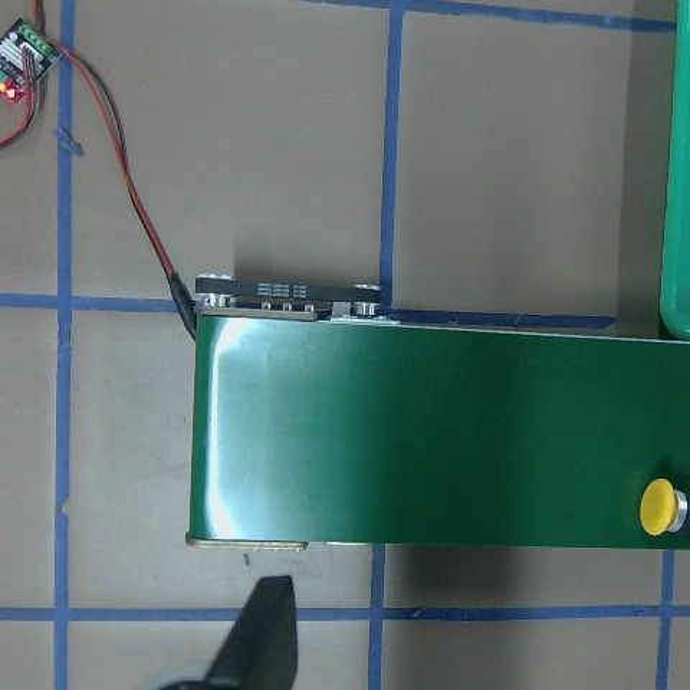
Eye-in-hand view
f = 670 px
> How far are the pincers' tips from the yellow button at pixel (x=659, y=502)?
Options: 330 mm | 37 mm | 158 mm | 76 mm
330 mm
